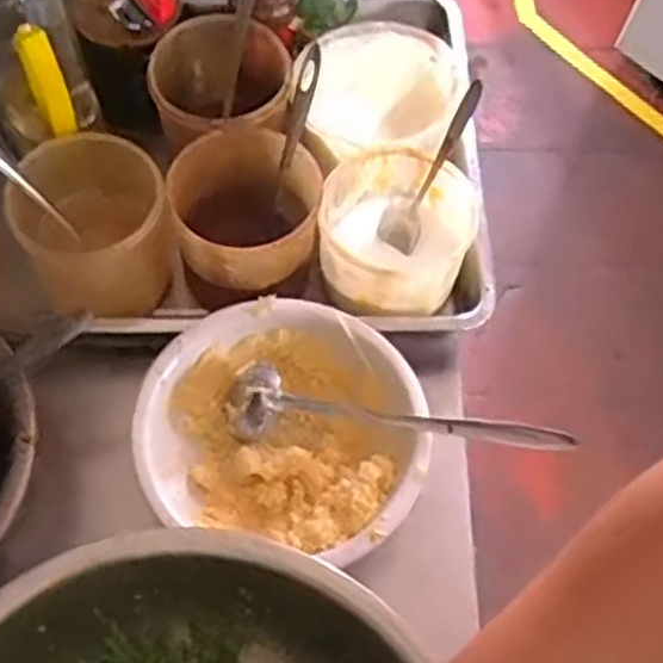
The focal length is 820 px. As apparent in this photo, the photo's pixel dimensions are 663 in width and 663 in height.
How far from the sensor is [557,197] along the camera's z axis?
192.2 centimetres

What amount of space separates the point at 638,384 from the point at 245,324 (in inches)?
51.40

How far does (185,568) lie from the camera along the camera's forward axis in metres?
0.56

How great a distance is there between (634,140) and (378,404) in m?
1.64

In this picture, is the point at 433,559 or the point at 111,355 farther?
the point at 111,355

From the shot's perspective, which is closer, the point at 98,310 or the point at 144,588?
the point at 144,588

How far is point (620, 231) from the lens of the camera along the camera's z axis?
74.28 inches

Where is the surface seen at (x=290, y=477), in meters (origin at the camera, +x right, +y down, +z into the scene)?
(-0.033, 0.119, 0.651)

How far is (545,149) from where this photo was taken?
2056mm

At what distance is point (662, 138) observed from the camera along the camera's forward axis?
2.11 metres

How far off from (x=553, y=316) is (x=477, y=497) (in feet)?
1.38

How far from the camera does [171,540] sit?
0.53m

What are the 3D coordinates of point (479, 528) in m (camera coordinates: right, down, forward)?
(0.307, 0.411, 1.689)

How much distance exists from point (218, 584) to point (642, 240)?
1.55 m

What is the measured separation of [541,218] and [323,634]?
1.46 m

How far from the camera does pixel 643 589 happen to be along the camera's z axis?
0.36 m

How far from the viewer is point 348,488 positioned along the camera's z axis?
2.034 feet

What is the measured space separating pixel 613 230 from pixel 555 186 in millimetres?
167

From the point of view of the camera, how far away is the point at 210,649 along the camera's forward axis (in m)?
0.61

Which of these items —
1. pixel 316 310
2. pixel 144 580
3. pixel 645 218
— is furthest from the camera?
pixel 645 218

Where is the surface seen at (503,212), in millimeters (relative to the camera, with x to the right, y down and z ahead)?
(374, -255, 1870)

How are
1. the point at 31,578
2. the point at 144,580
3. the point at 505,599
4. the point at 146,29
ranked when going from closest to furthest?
the point at 31,578 → the point at 144,580 → the point at 146,29 → the point at 505,599
